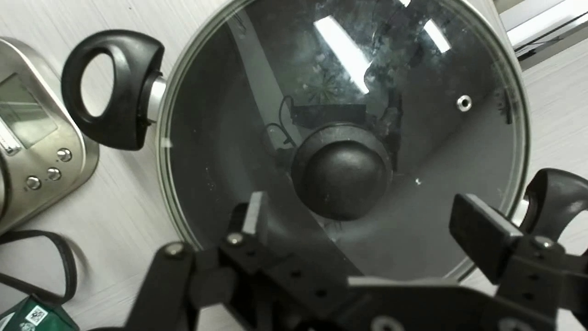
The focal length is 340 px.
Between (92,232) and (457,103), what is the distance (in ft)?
1.257

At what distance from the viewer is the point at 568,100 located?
312mm

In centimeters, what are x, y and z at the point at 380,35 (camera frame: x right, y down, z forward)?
(5.1, -7.9, 20.3)

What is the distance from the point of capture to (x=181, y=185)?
0.243m

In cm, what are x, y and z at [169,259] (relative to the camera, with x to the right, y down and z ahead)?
(-3.8, 2.8, 10.2)

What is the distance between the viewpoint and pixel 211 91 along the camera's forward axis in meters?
0.238

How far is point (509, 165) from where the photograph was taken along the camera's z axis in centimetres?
21.7

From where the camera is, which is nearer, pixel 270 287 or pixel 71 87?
pixel 270 287

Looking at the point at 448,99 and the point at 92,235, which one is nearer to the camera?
the point at 448,99

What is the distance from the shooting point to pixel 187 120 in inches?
9.43

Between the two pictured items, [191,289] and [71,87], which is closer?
[191,289]

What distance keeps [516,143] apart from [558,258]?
0.414 ft

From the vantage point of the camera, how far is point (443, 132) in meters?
0.209

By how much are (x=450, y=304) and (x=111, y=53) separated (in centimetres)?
24.0

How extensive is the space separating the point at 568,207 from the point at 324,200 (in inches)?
6.62

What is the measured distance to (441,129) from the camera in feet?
0.685

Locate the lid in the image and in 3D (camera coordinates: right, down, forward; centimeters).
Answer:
(436, 156), at (9.0, -0.6, 21.4)

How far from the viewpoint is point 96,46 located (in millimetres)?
223
